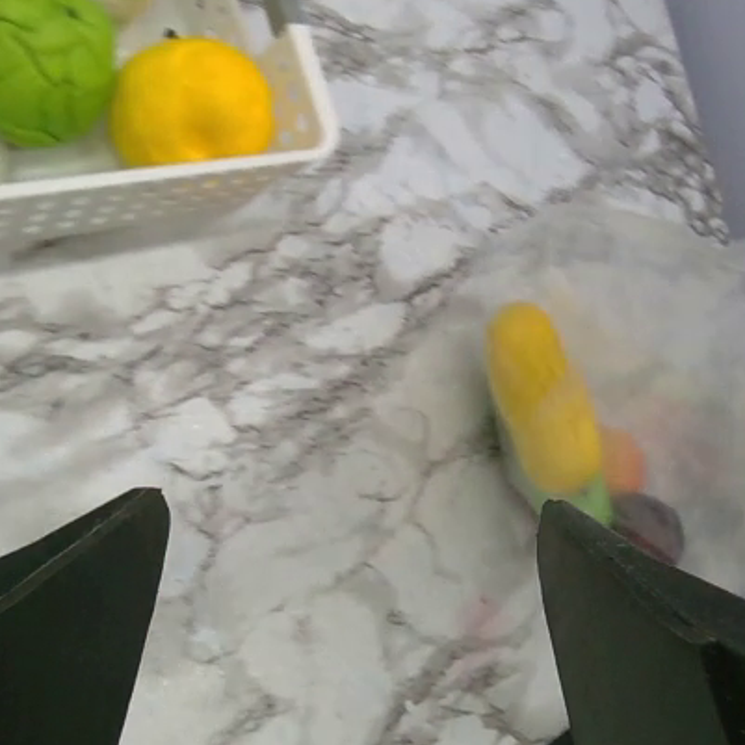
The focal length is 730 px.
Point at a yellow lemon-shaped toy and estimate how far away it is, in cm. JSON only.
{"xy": [192, 97], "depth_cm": 31.8}
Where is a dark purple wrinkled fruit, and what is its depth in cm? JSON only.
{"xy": [645, 521], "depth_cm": 43.8}
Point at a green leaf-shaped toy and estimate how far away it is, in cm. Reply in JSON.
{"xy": [26, 38], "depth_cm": 28.3}
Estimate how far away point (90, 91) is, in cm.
30.7
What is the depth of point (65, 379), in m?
0.338
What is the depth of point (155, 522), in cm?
14.4
